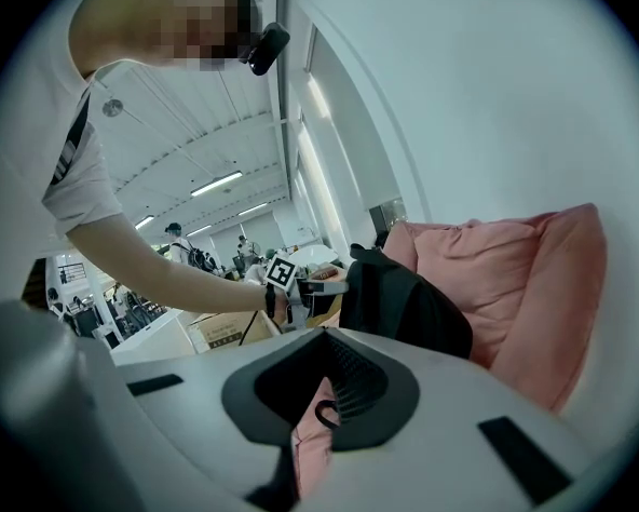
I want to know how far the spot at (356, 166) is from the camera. 121.2 centimeters.
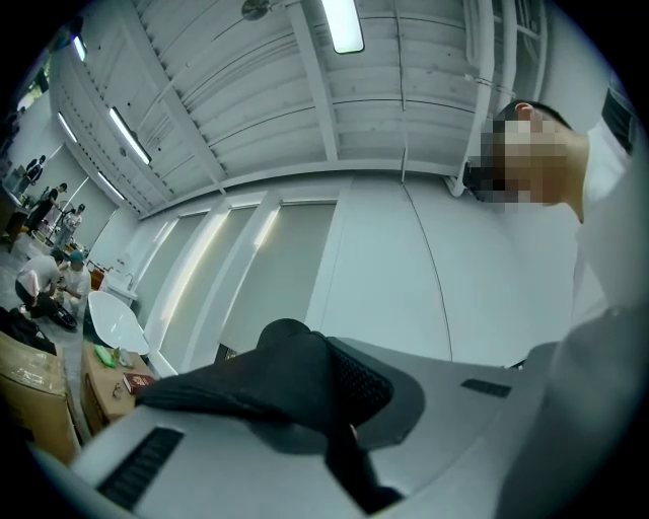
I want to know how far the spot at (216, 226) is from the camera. 190.2 centimeters.
